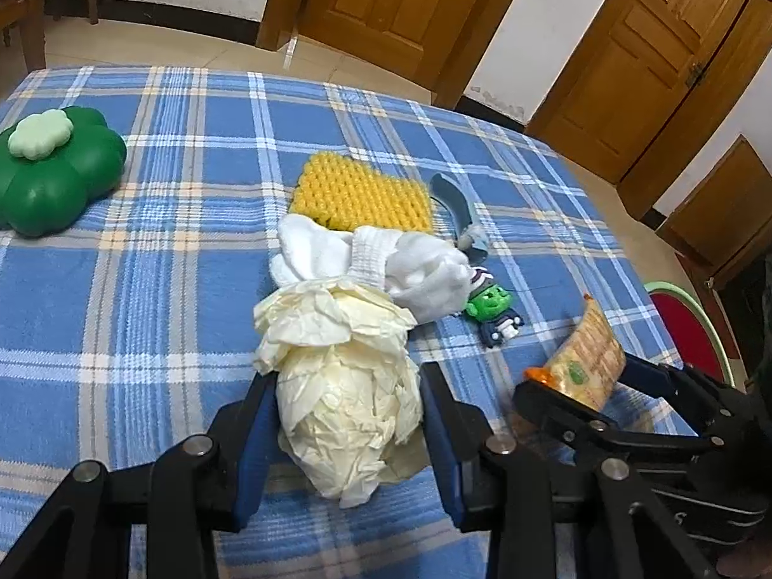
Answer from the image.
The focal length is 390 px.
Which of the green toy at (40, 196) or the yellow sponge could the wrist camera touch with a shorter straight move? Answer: The green toy
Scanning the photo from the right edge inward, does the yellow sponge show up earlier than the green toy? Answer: Yes
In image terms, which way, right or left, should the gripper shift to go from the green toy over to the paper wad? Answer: Right
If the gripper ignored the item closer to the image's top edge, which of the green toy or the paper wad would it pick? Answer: The paper wad
